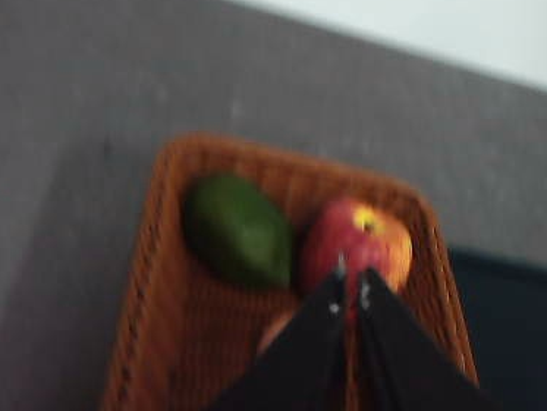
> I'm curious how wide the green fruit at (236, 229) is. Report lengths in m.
Approx. 0.053 m.
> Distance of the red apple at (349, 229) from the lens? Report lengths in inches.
Approx. 16.0 in.
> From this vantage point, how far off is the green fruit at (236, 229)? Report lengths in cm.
Approx. 39.9 cm.
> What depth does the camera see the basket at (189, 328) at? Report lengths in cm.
Approx. 39.5 cm.
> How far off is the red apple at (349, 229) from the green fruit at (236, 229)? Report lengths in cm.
Approx. 6.8 cm.
